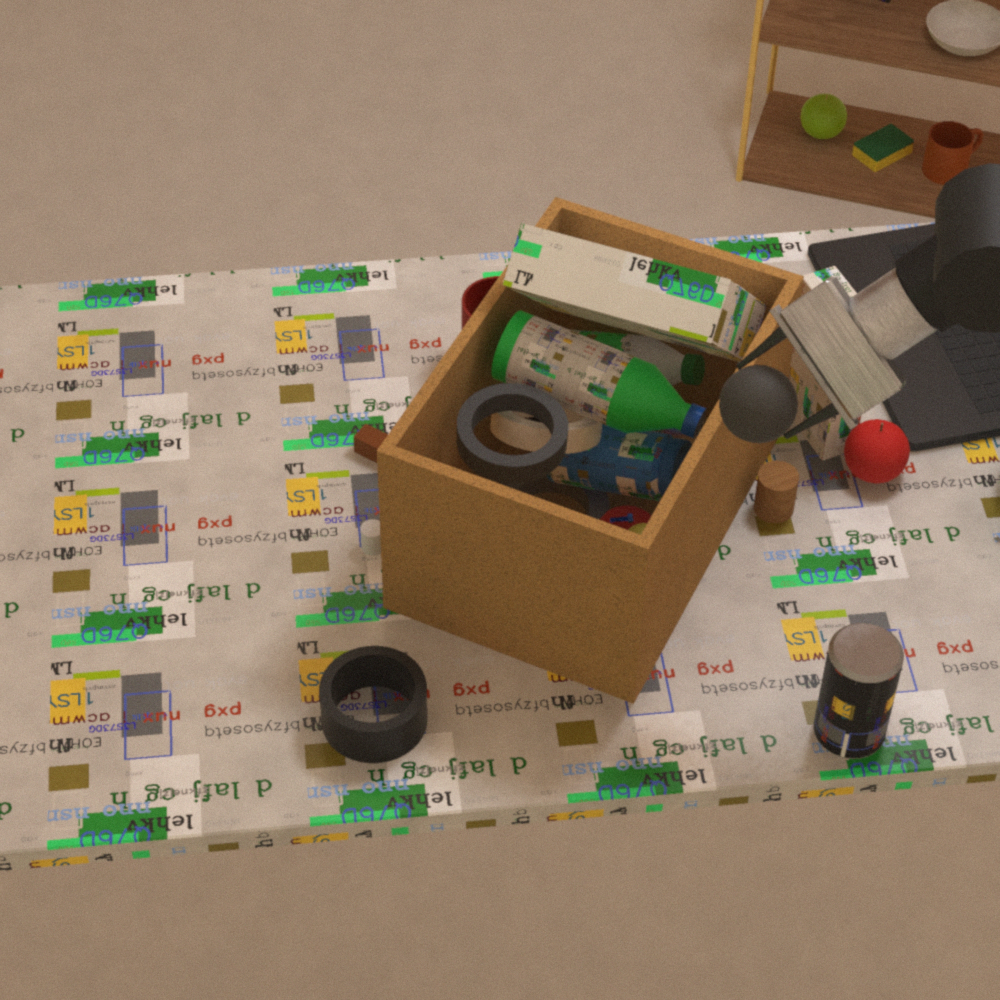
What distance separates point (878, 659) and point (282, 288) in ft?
2.722

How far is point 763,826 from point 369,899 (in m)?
0.531

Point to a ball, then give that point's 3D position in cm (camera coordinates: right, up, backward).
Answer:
(758, 404), at (21.6, 8.0, -188.5)

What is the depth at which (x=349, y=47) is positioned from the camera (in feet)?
13.481

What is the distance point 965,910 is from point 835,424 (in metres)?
0.936

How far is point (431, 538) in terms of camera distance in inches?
80.55

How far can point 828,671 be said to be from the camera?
1.985 m

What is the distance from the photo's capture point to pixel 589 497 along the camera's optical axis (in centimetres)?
221.8

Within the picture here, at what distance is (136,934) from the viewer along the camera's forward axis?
2.879 metres

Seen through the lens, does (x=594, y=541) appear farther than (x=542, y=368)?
No

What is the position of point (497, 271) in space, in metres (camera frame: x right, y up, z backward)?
(-0.003, 0.250, -2.473)

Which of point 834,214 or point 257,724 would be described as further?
point 834,214

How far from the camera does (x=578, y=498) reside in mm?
2241

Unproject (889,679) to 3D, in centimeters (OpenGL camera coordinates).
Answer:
(33.8, -15.6, -196.2)

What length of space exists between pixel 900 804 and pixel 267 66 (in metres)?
1.848

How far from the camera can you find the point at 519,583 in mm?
2034

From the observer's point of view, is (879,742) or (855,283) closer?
(879,742)

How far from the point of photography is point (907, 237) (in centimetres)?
250.0
